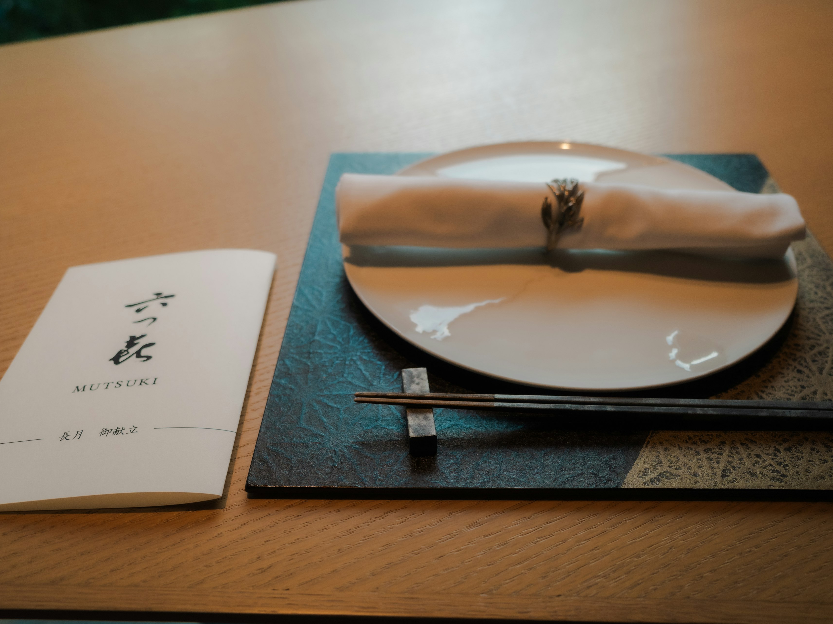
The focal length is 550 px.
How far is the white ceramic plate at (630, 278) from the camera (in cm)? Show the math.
Edge pixels: (345, 264), (796, 267)
True span ≈ 32.2 cm
Apparent span = √((796 - 345)² + (267 - 264)²) = 451 px
Distance from the camera = focal length × true span / apparent span = 550 × 32.2 / 451 = 39.3 cm
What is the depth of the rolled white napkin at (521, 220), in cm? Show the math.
Edge pixels: (337, 209), (804, 226)
True span ≈ 35.4 cm
Apparent span = √((804 - 337)² + (226 - 209)²) = 467 px
Distance from the camera = focal length × true span / apparent span = 550 × 35.4 / 467 = 41.7 cm
